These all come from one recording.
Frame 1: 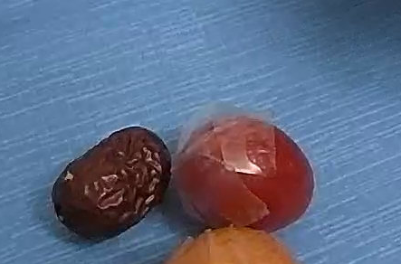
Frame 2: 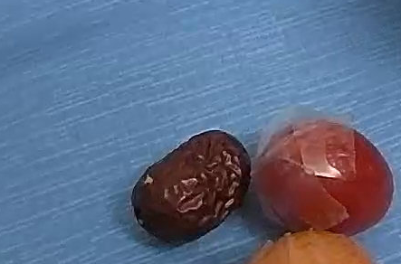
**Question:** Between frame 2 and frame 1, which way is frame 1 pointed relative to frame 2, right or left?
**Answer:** right

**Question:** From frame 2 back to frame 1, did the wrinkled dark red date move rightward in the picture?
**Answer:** no

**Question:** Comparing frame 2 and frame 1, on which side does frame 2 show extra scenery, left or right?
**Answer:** left

